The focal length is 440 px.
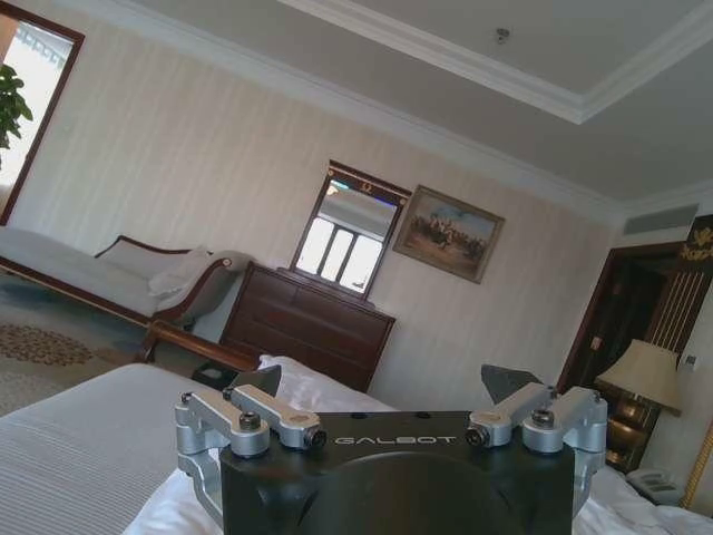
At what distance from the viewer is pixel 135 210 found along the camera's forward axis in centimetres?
361.3

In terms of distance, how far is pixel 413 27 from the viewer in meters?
2.659

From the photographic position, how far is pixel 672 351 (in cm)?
262.2

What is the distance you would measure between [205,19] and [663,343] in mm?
3941

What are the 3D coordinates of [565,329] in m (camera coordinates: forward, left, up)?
(3.729, -1.777, -0.485)

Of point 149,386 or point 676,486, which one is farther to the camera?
point 676,486

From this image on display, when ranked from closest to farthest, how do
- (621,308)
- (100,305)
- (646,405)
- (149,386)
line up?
(149,386) → (646,405) → (100,305) → (621,308)

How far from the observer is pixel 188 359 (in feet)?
10.526

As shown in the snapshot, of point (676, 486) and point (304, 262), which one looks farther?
point (304, 262)

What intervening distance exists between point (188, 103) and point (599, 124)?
10.132 ft

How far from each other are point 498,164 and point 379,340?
182.8cm

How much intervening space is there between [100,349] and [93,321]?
0.517m

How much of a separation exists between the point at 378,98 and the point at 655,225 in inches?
91.95

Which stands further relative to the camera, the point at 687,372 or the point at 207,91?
the point at 207,91

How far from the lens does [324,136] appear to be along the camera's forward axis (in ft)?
12.075

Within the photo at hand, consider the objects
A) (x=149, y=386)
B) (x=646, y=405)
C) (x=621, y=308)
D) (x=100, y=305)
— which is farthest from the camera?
(x=621, y=308)

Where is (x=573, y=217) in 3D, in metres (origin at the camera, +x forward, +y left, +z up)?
(3.743, -1.851, 0.468)

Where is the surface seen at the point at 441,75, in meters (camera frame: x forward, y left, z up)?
(2.848, -0.551, 1.285)

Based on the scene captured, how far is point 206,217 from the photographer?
3.641 meters

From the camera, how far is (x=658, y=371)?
2360 millimetres

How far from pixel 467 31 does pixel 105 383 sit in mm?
2521

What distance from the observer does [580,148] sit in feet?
10.157

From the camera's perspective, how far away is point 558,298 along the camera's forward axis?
12.245 feet
